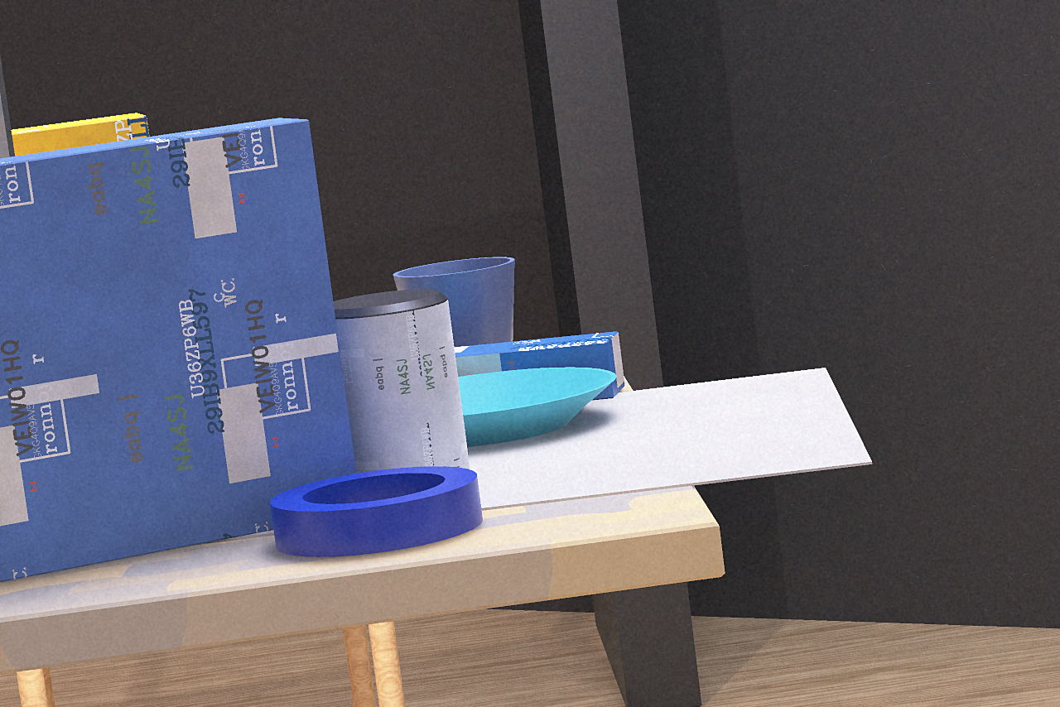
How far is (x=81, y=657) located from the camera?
159.6 centimetres

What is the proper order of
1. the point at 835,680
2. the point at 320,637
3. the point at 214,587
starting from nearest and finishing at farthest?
the point at 214,587 → the point at 835,680 → the point at 320,637

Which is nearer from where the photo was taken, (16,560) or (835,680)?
(16,560)

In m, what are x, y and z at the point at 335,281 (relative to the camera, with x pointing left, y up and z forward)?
(0.326, 0.122, 5.347)

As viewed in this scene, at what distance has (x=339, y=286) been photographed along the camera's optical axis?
534.5cm

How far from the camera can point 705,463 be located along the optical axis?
5.802ft

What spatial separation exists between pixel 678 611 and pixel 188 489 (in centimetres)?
278.0

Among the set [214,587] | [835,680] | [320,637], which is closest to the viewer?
[214,587]

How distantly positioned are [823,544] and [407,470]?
126.11 inches

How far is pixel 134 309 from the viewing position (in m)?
1.69

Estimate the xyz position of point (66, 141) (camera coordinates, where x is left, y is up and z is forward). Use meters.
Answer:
(0.313, 0.144, 2.155)

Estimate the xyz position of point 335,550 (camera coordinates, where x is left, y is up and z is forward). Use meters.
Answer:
(0.099, -0.101, 1.634)

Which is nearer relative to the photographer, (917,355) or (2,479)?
(2,479)

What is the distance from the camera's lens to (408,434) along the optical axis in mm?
1759

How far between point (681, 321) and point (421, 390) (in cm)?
320.9

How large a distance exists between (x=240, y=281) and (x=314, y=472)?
0.11 meters

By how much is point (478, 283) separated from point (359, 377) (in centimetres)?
38.2

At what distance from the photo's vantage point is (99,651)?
159.7 cm

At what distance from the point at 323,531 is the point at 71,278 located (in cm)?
19.4

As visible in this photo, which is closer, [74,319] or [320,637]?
[74,319]

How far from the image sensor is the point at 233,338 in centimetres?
171.3

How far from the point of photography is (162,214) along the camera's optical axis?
66.68 inches

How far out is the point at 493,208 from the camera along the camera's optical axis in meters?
5.13
